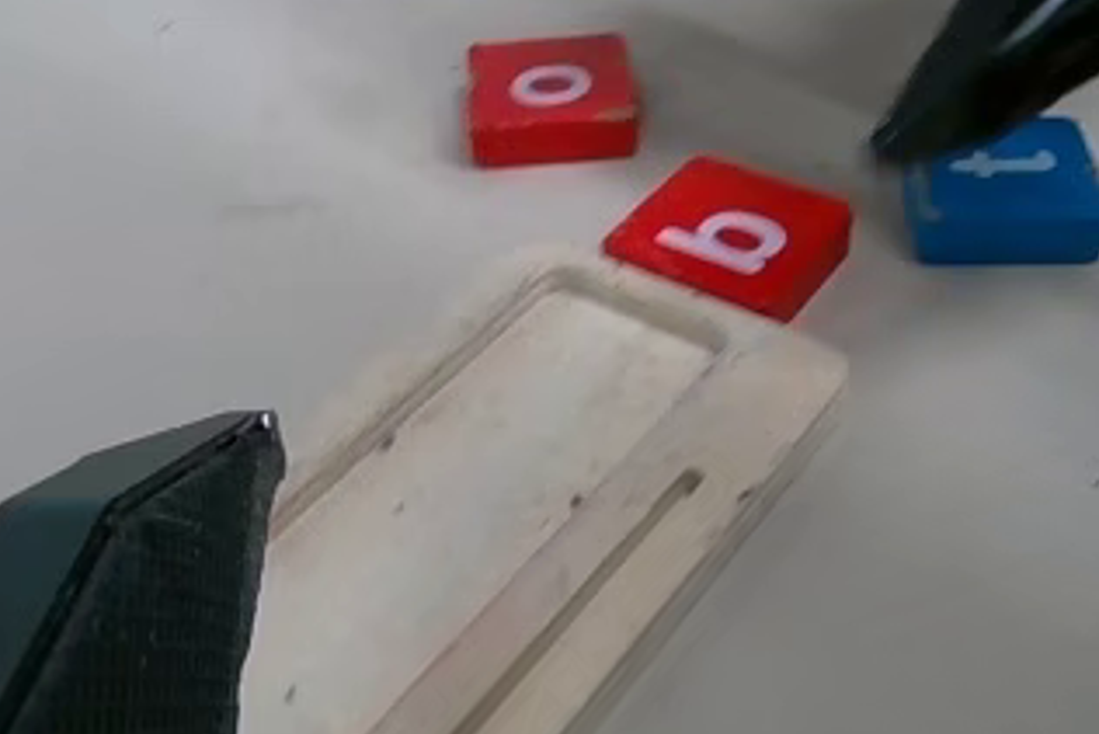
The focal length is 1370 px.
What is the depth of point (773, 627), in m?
0.170
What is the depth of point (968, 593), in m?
0.173
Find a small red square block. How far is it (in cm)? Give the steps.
Location: (745, 234)
Edge pixels: (648, 199), (834, 269)
Size in the image = sqrt((834 - 648)**2 + (269 - 199)**2) = 199 px
Physical size ~ 3.3 cm
Depth = focal length * physical size / size in the image = 1370 * 3.3 / 199 = 22.7 cm
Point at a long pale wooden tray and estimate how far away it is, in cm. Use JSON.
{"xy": [506, 513], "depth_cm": 18.3}
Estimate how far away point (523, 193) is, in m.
0.243
